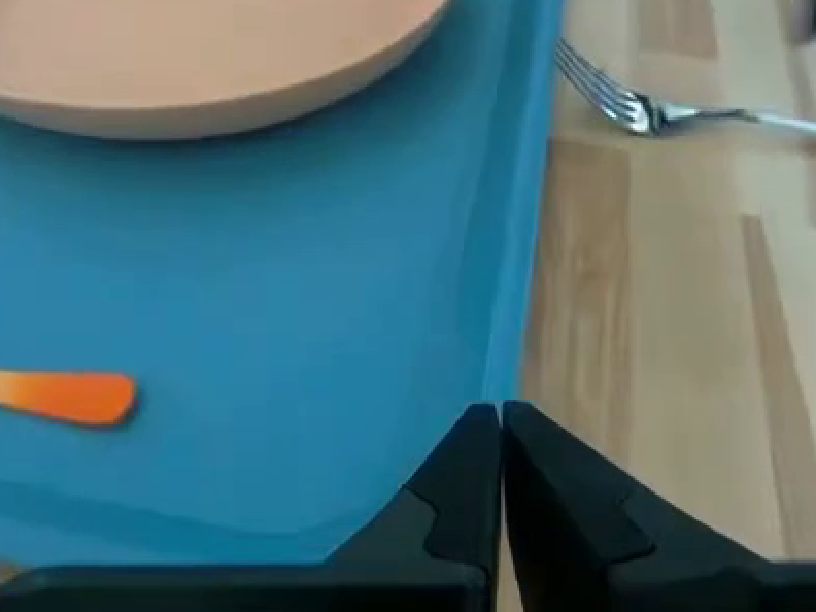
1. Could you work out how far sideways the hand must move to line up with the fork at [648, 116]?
3.3 in to the right.
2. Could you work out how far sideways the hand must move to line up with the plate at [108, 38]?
6.1 in to the left.
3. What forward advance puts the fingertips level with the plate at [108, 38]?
~8.6 in.
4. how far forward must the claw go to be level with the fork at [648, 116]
~8.4 in.
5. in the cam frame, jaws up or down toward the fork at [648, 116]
Up.
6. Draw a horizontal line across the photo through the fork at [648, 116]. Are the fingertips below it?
Yes.
